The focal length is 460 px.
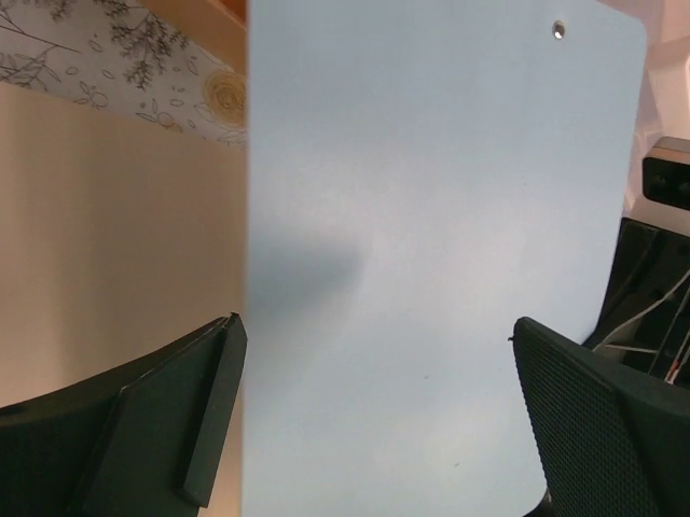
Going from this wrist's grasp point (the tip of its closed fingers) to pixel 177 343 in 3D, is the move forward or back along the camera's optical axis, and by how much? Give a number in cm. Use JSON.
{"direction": "back", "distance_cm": 3.0}

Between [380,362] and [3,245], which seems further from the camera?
[3,245]

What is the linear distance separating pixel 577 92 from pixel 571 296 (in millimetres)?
109

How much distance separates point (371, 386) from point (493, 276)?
7.7cm

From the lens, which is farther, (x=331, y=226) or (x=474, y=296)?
(x=474, y=296)

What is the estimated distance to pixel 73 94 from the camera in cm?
26.0

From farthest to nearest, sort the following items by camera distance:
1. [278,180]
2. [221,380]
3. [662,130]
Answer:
[662,130], [278,180], [221,380]

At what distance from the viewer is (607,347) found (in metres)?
0.27

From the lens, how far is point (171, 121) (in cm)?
29.7

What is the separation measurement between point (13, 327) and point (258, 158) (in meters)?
0.16

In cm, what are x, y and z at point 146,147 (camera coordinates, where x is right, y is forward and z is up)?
(-11.4, 27.7, 6.4)

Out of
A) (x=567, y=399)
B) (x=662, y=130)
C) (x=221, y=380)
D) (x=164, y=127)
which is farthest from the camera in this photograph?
(x=662, y=130)

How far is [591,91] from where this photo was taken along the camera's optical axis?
0.22m

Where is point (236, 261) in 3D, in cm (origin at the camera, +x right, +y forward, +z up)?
(-7.3, 32.1, -0.2)

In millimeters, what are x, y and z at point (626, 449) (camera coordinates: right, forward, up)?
(49, 75, -33)

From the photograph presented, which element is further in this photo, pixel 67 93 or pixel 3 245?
pixel 67 93

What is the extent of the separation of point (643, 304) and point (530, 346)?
0.20m

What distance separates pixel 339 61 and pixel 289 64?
0.02m

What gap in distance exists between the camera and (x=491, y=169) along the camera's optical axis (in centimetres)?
19.8

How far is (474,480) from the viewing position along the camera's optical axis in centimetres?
24.8

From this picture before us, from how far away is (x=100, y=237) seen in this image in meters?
0.26

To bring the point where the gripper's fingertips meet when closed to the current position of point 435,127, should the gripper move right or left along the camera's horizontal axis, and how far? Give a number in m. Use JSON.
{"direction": "right", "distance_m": 0.025}

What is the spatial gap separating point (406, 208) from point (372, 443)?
0.10 m

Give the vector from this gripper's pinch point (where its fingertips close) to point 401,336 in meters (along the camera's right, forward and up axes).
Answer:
(0.014, 0.047, -0.013)

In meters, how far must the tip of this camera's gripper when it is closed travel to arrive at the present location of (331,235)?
0.04

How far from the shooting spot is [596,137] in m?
0.23

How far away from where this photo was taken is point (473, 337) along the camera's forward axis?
217 millimetres
